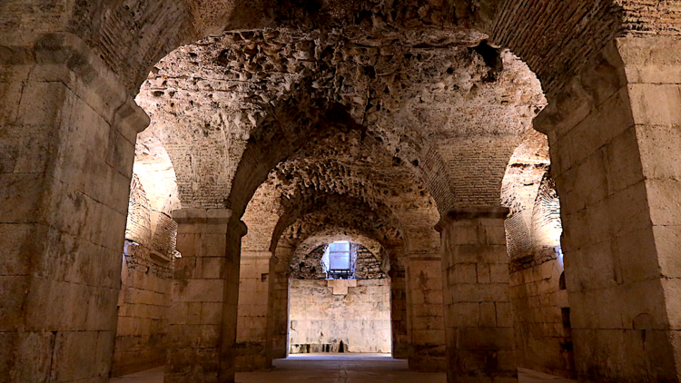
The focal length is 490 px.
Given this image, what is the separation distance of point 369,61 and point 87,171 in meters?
3.78

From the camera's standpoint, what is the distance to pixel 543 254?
9.95 meters

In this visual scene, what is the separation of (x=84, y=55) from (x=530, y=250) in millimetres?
9561

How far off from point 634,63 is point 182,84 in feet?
16.8

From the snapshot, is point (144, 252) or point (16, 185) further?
point (144, 252)

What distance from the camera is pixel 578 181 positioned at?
3.38 metres

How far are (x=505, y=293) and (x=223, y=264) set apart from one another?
3.97 metres

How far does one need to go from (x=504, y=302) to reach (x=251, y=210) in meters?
6.31

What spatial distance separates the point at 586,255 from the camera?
128 inches

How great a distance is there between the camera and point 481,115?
705 cm

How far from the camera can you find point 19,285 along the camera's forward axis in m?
2.45

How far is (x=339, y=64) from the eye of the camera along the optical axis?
6.09m

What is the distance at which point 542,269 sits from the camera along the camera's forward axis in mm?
10047

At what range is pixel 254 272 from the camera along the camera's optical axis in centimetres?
1142

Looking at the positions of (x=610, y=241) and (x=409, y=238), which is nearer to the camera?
(x=610, y=241)

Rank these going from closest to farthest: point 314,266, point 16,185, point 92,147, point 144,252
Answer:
1. point 16,185
2. point 92,147
3. point 144,252
4. point 314,266

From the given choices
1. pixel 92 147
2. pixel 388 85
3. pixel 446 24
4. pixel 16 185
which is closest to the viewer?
pixel 16 185

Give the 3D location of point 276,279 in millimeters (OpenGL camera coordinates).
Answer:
(-2003, -2770, -15375)

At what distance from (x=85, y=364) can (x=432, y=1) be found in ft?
13.7

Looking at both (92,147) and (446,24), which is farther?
(446,24)

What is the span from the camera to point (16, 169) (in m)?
2.62

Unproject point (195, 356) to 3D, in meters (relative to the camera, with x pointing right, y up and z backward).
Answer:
(-1.94, -2.21, -6.59)

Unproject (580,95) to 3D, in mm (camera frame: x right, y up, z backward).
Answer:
(1601, 639, -3275)
